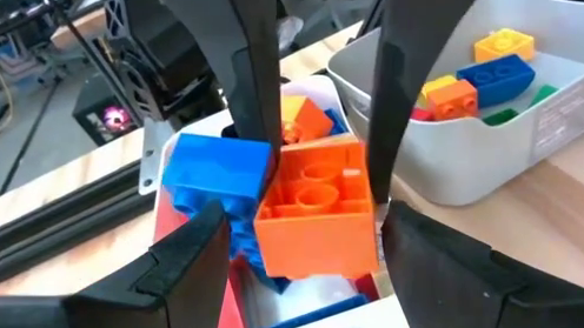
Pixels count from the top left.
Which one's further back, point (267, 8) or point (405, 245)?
The farther one is point (267, 8).
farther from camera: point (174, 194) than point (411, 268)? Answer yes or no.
Yes
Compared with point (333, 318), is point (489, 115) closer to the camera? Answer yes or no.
No
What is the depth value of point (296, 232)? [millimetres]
Roughly 103 millimetres.
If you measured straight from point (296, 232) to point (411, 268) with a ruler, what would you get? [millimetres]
Estimated: 30 millimetres.
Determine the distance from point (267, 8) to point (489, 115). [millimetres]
Estimated: 234 millimetres.
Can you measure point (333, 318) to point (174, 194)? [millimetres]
About 82 millimetres, straight-line.
